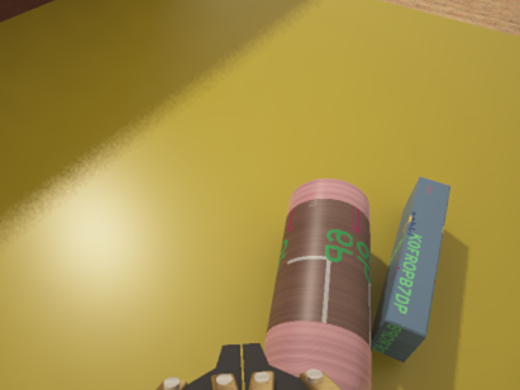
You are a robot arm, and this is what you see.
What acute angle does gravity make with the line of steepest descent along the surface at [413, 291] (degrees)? 90
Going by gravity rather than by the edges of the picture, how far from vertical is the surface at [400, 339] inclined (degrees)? 0
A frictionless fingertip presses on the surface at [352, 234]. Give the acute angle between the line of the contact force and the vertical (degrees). 25
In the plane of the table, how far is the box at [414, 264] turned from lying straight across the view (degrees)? 67
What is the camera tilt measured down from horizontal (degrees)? 47
